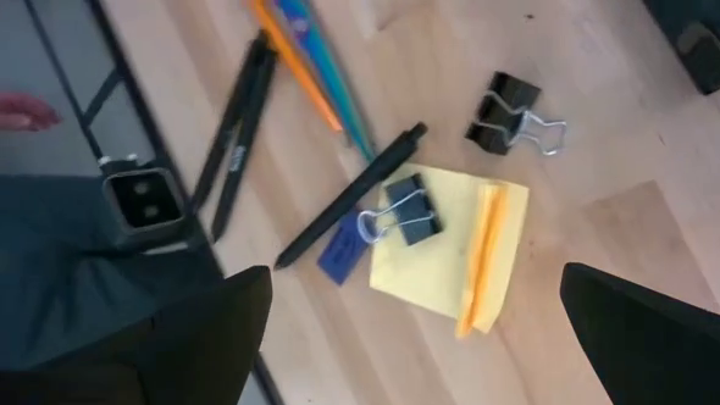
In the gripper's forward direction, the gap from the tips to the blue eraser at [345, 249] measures 11 cm.
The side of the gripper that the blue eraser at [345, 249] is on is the left.
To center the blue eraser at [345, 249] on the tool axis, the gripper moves 4 cm left and 4 cm down.
